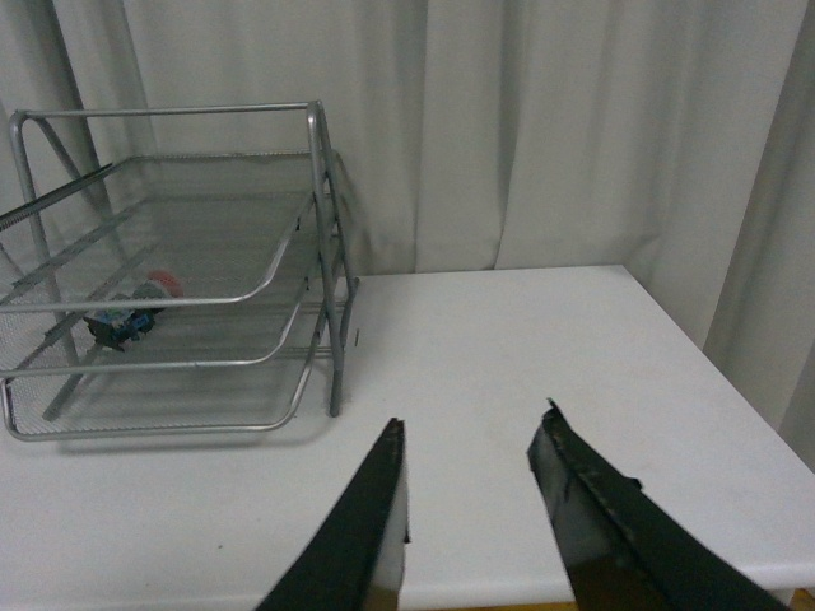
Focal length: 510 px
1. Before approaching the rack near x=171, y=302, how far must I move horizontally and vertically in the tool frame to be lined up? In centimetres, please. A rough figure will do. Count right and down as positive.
(-18, 11)
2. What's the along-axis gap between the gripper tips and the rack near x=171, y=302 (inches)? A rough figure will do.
10
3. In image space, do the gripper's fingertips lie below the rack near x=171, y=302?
yes
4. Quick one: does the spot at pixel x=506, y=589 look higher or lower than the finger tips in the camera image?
lower
